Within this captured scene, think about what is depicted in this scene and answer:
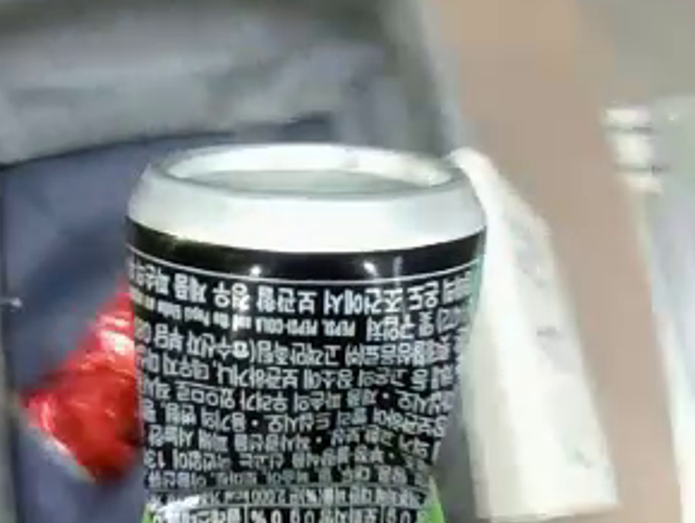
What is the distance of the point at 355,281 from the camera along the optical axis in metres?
0.10

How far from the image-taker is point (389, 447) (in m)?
0.11

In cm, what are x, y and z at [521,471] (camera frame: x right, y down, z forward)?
(5.8, 6.8, 27.8)

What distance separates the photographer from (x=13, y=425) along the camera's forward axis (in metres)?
0.35

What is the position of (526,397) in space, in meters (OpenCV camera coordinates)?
(0.060, 0.044, 0.286)

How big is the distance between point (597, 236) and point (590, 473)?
12.1 centimetres

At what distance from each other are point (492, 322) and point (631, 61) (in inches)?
50.03

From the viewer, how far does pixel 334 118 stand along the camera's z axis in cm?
40.1

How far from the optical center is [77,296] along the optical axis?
371 mm

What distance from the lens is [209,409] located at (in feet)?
0.34

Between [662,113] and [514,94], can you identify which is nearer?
[514,94]

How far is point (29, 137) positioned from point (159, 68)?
2.71 inches

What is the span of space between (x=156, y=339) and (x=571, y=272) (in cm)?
30.9

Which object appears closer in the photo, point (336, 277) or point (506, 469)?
point (336, 277)

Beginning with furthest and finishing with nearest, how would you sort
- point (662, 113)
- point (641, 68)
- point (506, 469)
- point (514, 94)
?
point (641, 68) → point (662, 113) → point (514, 94) → point (506, 469)

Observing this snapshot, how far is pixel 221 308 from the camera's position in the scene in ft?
0.33

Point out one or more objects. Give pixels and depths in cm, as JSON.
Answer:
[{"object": "black can", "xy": [303, 459], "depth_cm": 10.6}]

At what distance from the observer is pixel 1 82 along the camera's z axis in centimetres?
36.5
